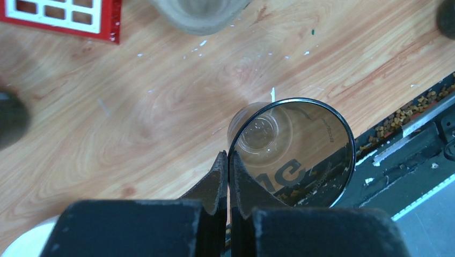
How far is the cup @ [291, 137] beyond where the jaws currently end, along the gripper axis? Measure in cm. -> around 4.1 centimeters
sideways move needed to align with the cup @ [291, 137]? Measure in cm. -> right: 5.3 centimeters
